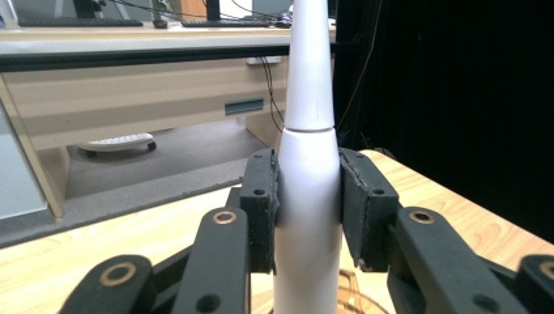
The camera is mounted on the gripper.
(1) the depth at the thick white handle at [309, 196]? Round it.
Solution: 9 cm
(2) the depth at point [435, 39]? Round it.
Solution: 99 cm
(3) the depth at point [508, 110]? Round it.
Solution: 84 cm
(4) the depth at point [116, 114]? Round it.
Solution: 112 cm
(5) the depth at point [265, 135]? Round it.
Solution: 174 cm
